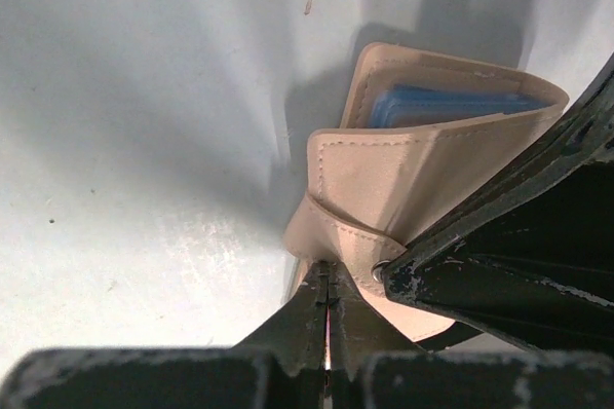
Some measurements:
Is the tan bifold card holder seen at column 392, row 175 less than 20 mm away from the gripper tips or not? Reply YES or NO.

NO.

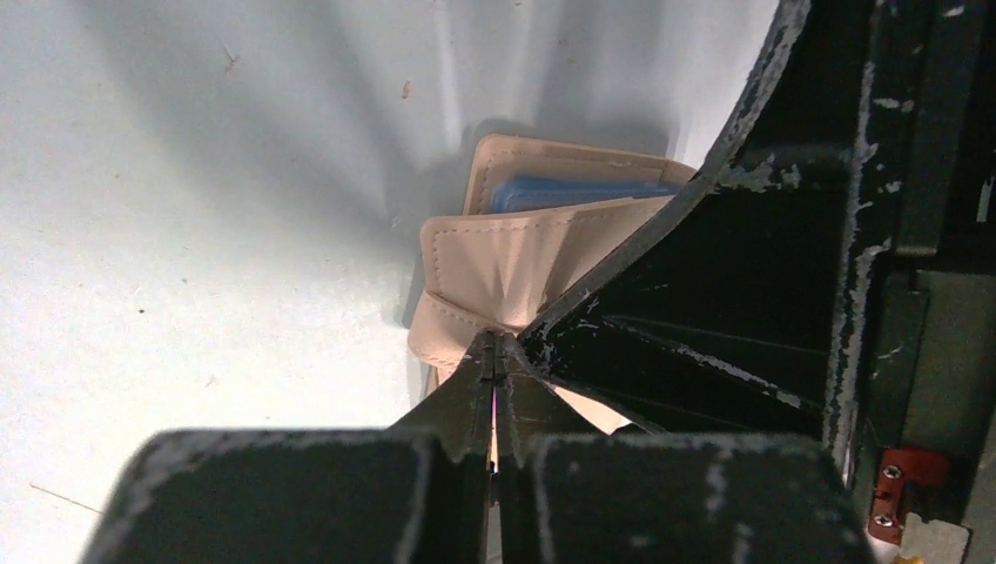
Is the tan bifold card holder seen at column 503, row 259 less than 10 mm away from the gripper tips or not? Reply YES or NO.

NO.

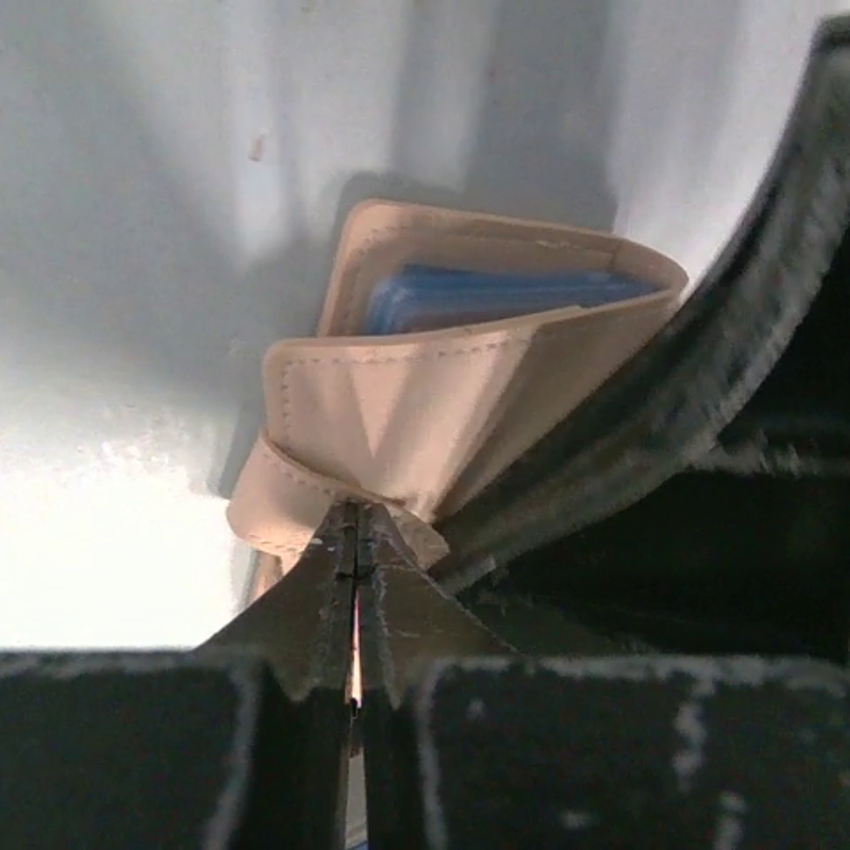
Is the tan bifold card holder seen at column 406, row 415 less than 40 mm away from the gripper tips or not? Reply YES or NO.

YES.

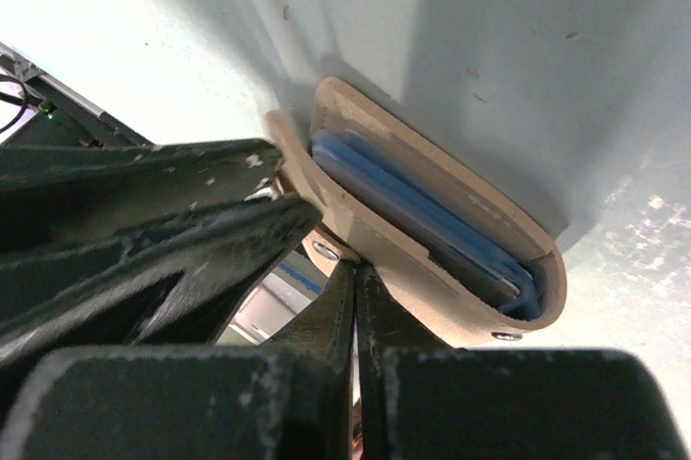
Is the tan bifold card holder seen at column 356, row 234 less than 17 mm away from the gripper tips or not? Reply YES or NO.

NO.

